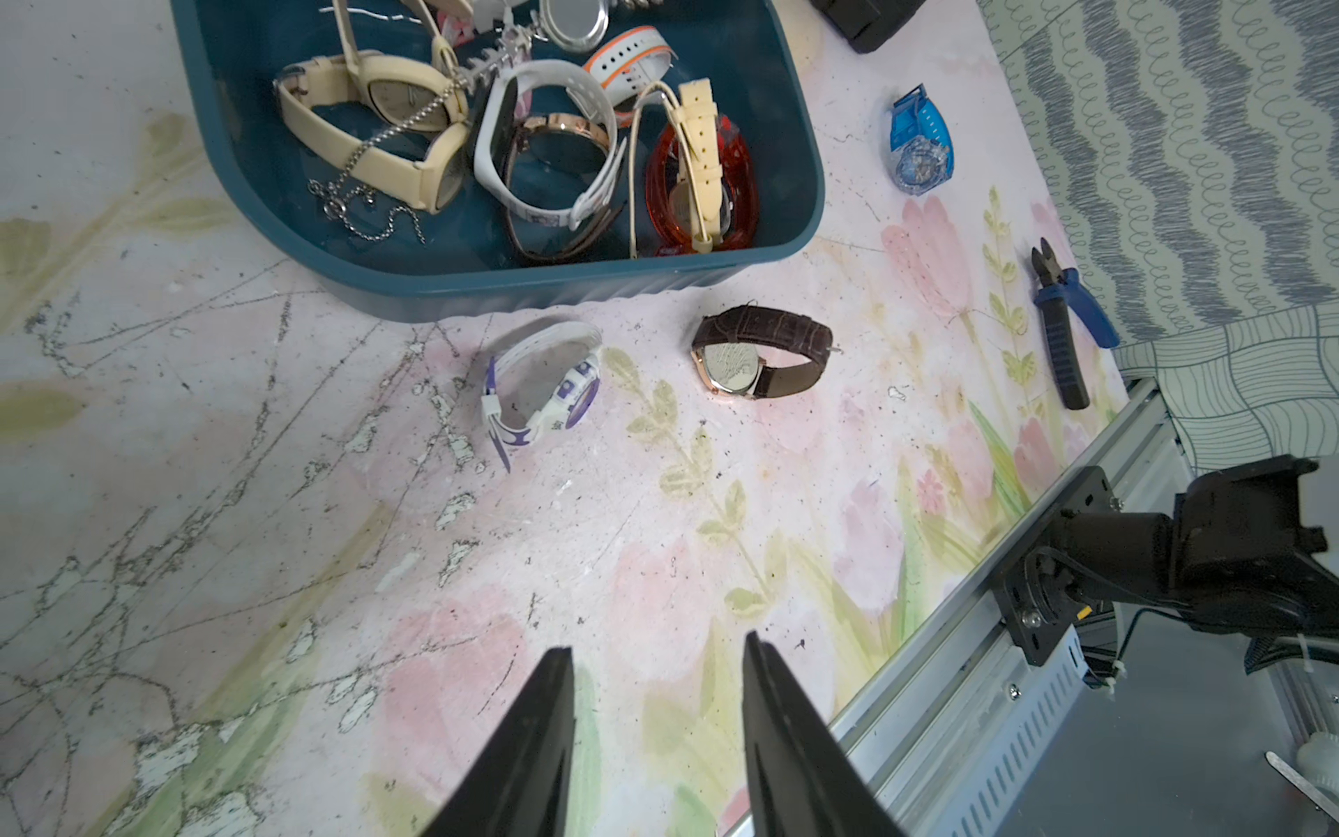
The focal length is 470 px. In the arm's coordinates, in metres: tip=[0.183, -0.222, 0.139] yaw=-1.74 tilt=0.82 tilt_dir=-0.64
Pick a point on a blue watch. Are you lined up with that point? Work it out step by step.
Blue watch: at (920, 141)
Going straight down, the gripper lands at: (531, 597)
Error right in the picture ≈ 0.261 m
Error up in the picture ≈ 0.291 m
Picture right, in the arm's axes = (cos(yaw), sin(yaw)) = (cos(-1.74), sin(-1.74)) = (-0.168, -0.986)
Picture up, in the arm's axes = (-sin(yaw), cos(yaw)) = (0.986, -0.168)
Move = error right · picture right + error up · picture up = 0.261 · (-0.168, -0.986) + 0.291 · (0.986, -0.168) = (0.243, -0.306) m
New position = tip + move = (0.183, -0.222) + (0.243, -0.306) = (0.426, -0.528) m
Length of the move = √(0.243² + (-0.306)²) = 0.391 m
Lined up (within 0.02 m)? 0.391 ≥ 0.02, so no
